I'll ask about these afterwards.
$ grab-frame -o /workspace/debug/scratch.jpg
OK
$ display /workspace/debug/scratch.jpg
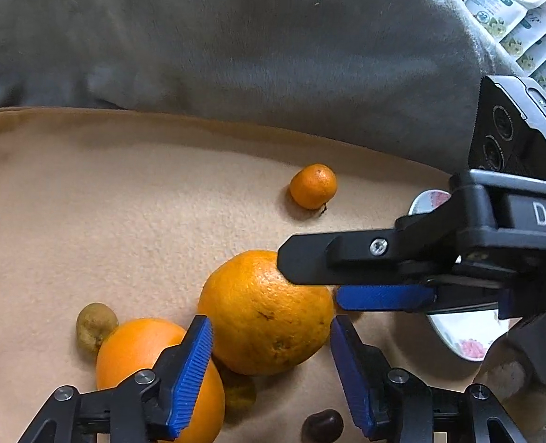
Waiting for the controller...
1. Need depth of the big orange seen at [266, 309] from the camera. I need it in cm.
11.9 centimetres
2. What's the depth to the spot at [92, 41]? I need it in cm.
14.9 centimetres
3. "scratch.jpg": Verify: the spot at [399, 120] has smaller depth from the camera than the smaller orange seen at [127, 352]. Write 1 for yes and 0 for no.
0
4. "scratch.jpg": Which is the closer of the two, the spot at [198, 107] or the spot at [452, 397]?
the spot at [452, 397]
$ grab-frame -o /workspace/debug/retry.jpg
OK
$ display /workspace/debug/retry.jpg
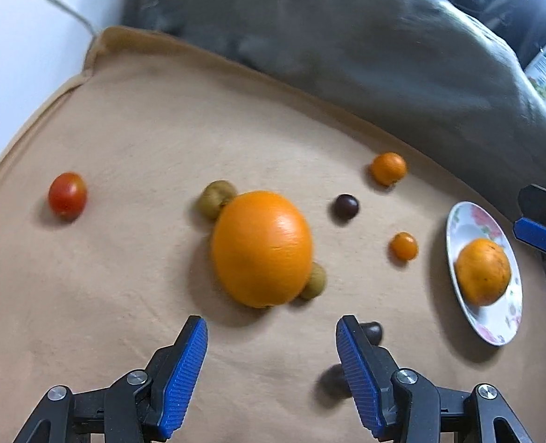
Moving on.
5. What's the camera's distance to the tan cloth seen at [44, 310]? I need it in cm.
13.2 centimetres
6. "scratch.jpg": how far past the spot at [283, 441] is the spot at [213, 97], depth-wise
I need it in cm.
6.0 centimetres
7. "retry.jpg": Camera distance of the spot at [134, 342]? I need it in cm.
14.7 centimetres
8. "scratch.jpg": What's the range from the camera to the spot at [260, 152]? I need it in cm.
24.1 centimetres
